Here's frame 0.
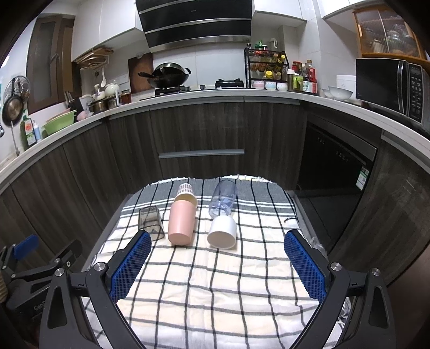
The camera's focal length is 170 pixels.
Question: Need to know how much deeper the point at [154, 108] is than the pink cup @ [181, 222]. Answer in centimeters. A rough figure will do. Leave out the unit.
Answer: 52

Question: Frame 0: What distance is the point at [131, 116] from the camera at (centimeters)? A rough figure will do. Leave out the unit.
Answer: 94

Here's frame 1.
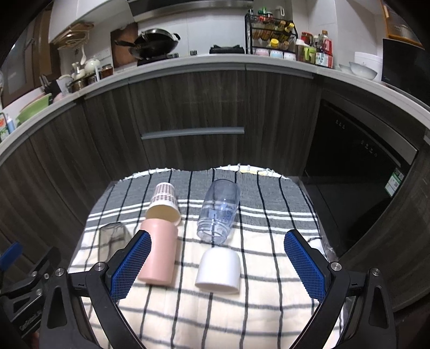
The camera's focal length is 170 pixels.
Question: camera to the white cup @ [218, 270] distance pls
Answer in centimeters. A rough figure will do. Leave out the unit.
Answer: 21

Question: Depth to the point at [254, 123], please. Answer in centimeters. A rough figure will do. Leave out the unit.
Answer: 82

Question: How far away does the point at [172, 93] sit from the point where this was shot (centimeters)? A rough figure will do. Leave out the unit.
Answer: 71

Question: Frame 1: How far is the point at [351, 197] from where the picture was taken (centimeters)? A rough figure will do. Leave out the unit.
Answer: 51

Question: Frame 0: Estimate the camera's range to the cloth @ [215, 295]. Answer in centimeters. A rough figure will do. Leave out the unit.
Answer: 28

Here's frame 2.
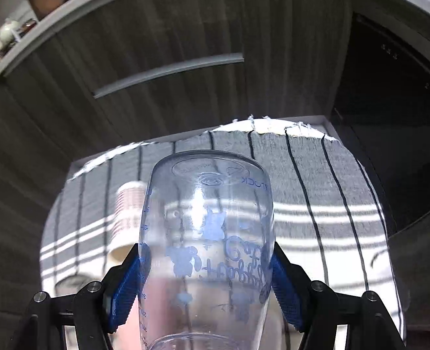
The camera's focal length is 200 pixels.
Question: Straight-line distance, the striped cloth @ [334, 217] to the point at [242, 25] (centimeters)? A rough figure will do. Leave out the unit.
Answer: 62

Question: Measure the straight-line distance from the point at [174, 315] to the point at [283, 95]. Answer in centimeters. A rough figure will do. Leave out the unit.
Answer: 86

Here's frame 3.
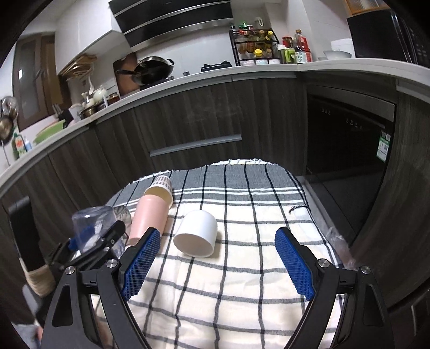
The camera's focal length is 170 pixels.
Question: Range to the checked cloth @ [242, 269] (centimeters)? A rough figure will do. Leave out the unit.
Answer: 24

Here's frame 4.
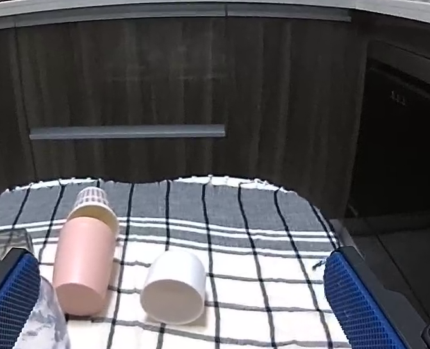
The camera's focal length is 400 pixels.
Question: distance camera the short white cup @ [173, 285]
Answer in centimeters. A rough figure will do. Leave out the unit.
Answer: 39

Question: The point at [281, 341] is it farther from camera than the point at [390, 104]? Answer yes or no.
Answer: no

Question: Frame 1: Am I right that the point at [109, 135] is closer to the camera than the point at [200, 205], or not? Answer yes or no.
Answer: no

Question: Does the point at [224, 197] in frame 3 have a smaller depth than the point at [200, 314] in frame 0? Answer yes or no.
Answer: no

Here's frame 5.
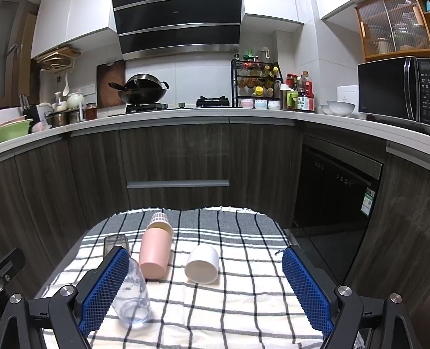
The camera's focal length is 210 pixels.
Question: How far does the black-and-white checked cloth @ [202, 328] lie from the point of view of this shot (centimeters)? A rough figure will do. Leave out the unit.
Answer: 27

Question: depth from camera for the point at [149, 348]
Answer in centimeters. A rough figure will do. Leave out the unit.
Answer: 22

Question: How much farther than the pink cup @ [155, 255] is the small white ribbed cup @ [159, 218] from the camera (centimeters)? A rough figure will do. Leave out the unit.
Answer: 14

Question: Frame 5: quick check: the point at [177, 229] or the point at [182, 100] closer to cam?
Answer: point at [177, 229]

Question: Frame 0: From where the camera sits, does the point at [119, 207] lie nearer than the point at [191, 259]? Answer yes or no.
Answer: no

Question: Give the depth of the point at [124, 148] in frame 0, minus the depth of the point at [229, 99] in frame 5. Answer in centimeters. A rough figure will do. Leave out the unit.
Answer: -47

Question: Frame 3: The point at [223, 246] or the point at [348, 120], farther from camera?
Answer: point at [348, 120]

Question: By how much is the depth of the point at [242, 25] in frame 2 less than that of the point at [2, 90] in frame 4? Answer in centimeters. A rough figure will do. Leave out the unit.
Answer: 51

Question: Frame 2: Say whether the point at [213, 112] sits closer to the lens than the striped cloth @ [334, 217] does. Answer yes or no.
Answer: no

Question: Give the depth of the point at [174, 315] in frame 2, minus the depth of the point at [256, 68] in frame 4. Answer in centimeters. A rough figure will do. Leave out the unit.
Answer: -99

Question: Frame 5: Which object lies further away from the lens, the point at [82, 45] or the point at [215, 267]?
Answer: point at [82, 45]

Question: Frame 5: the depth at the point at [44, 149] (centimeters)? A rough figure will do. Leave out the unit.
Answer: 81

